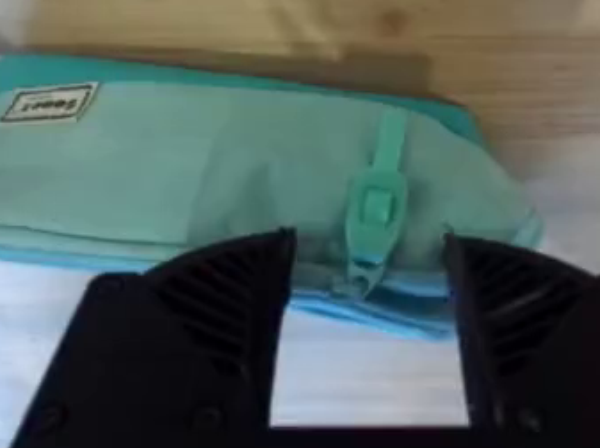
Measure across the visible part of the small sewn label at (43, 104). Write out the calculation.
Real size ≈ 3.1 cm
Edges: (10, 108), (91, 100)
Size in the image = √((91 − 10)² + (108 − 100)²) = 81 px
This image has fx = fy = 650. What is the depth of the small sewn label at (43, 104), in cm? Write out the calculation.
Depth = focal length × real size ÷ size in the image = 650 × 3.1 ÷ 81 = 24.9 cm
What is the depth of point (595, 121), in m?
0.265
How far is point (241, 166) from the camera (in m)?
0.220
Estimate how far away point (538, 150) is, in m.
0.274
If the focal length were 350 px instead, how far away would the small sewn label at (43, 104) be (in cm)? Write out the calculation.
Depth = focal length × real size ÷ size in the image = 350 × 3.1 ÷ 81 = 13.4 cm
